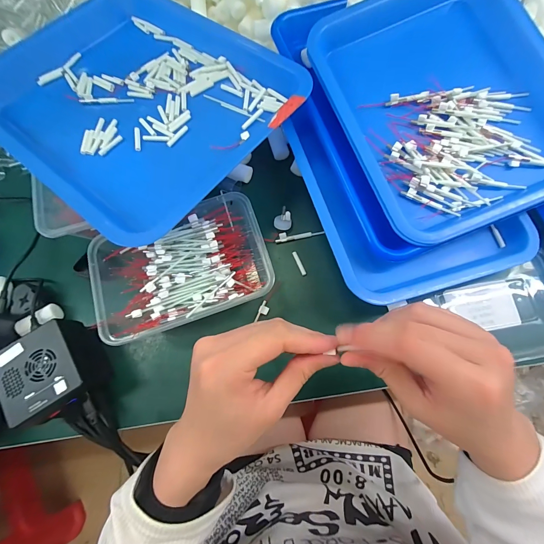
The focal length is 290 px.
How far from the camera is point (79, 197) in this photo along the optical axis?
0.29m

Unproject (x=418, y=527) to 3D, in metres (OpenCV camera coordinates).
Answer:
(0.167, 0.291, 0.309)

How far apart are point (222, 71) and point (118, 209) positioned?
21.4cm

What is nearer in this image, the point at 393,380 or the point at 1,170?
the point at 393,380

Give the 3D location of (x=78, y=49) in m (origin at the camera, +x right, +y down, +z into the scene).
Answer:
(-0.247, -0.288, 0.401)

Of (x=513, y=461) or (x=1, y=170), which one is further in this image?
(x=1, y=170)

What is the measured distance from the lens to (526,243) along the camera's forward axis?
0.28m

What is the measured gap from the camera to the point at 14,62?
0.38 meters

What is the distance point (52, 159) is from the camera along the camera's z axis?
0.32 meters

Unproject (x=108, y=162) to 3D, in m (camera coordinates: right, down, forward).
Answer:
(-0.172, -0.117, 0.326)

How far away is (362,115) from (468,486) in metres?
0.35

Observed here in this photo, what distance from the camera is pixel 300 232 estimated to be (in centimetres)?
35.3

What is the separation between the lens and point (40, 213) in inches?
12.91

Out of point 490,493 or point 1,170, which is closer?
point 490,493

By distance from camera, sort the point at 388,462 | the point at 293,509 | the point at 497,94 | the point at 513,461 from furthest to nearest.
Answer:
the point at 388,462, the point at 293,509, the point at 497,94, the point at 513,461

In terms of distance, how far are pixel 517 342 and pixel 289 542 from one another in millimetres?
308

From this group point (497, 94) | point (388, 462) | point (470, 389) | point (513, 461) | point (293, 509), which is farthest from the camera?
point (388, 462)

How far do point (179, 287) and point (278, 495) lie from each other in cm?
28.2

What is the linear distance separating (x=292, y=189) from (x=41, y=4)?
428 millimetres

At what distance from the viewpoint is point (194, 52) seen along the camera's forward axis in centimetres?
37.6

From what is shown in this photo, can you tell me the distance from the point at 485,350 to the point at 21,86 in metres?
0.54

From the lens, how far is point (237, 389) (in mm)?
159
